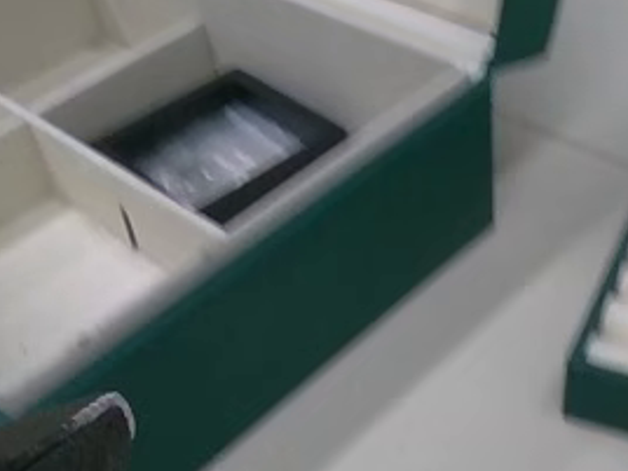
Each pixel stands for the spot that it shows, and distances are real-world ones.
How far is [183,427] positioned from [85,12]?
241mm

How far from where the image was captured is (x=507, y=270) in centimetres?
29.0

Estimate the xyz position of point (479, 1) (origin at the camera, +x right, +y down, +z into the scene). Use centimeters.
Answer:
(5.1, -7.1, 28.9)

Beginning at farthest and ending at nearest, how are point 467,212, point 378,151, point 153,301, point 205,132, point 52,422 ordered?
point 205,132 > point 467,212 > point 378,151 > point 153,301 > point 52,422

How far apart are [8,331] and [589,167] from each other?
20.4 cm

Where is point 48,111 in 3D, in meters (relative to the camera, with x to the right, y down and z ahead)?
(-0.093, -0.042, 0.334)

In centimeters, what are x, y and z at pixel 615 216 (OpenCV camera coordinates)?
(10.0, -0.6, 30.2)

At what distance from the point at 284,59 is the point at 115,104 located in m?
0.065

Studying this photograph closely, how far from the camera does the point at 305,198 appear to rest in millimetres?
239

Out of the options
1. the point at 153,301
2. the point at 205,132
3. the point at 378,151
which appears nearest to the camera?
the point at 153,301

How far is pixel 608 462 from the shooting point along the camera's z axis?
0.756 feet

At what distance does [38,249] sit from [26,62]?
11.3 cm

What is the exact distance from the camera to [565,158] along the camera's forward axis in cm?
33.0

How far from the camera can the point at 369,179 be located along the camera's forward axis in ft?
0.816

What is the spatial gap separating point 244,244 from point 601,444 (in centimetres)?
10.7

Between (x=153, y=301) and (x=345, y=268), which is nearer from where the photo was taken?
(x=153, y=301)

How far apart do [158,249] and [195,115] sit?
7.1cm

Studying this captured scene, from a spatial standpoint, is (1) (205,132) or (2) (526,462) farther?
(1) (205,132)

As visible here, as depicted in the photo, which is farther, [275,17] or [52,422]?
[275,17]

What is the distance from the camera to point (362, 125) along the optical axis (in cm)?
32.0

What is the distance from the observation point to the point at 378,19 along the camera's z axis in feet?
0.988

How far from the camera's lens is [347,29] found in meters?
0.302

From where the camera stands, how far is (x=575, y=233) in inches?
11.78
